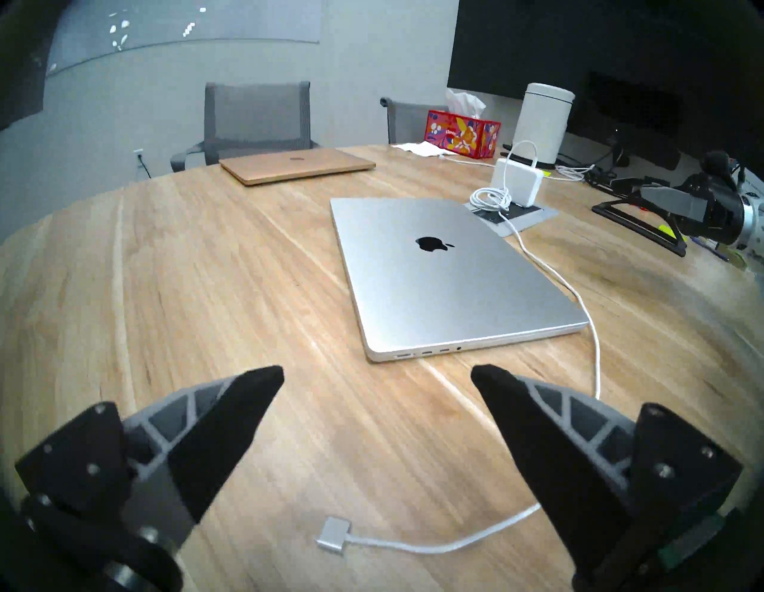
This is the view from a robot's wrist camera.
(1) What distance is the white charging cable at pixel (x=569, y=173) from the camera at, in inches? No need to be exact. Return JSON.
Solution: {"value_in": 35}
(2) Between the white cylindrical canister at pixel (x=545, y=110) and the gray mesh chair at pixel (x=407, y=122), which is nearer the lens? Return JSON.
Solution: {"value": "white cylindrical canister"}
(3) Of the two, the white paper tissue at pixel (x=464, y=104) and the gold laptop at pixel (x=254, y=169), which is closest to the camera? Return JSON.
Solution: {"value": "gold laptop"}
